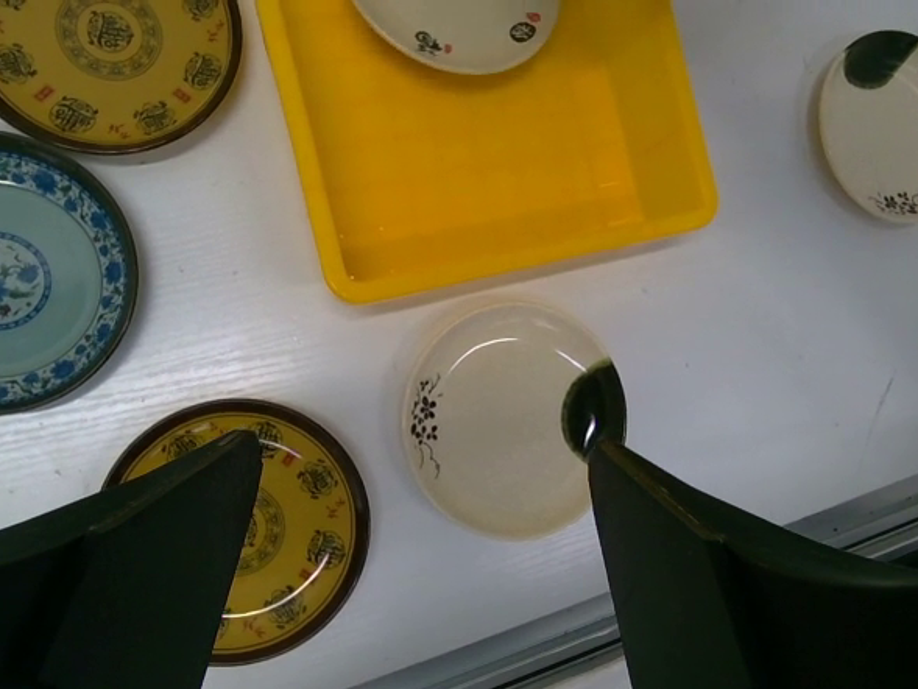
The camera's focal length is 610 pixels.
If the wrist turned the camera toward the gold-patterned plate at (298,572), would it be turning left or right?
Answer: left
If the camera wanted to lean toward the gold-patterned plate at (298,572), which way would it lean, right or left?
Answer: left
